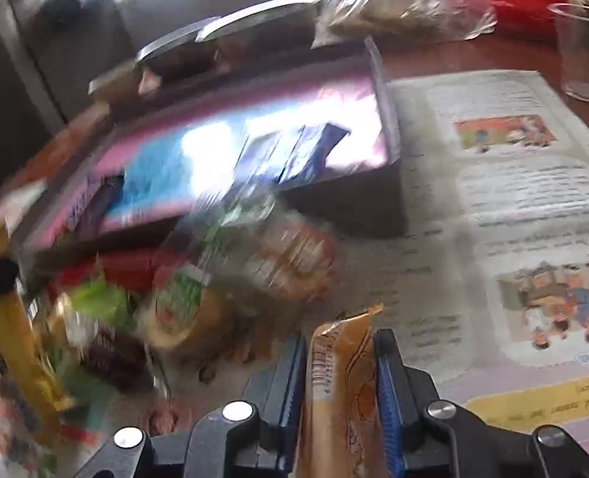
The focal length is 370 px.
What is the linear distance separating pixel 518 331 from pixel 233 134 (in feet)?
0.815

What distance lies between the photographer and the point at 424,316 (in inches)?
5.34

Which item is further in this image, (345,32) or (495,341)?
(345,32)

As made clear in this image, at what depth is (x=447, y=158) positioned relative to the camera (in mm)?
200

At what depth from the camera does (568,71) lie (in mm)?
213

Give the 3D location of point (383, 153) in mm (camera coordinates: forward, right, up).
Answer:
(203, 51, 50)

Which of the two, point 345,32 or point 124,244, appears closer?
point 124,244

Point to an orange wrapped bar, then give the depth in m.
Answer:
(342, 426), 0.091 m

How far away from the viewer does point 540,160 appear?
0.175 metres

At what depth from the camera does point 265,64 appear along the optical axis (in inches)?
13.01

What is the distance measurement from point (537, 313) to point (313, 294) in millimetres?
89

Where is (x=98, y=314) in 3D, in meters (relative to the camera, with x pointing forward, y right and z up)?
(0.156, -0.096, -0.035)

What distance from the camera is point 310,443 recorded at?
0.291 feet

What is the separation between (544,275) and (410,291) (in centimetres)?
6.0

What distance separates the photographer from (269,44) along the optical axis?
39.1 centimetres

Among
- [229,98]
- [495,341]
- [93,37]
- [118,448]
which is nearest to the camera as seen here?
[118,448]

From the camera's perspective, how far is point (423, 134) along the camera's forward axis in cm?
22.4

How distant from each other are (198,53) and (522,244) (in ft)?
1.907
